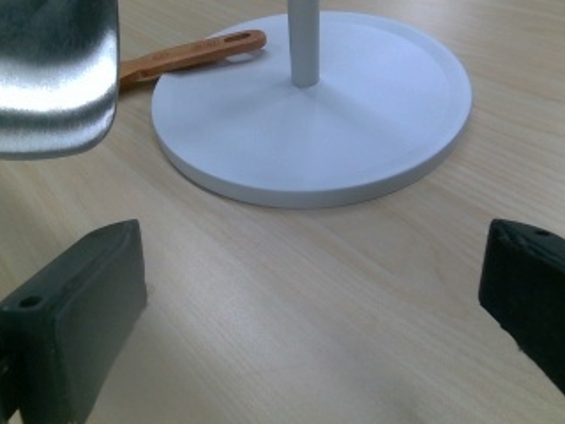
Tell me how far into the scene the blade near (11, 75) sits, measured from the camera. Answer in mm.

144 mm.

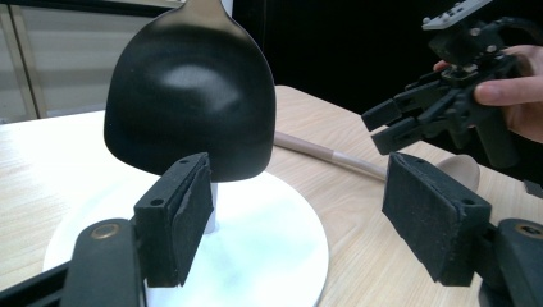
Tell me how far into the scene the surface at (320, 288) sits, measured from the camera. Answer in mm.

197 mm.

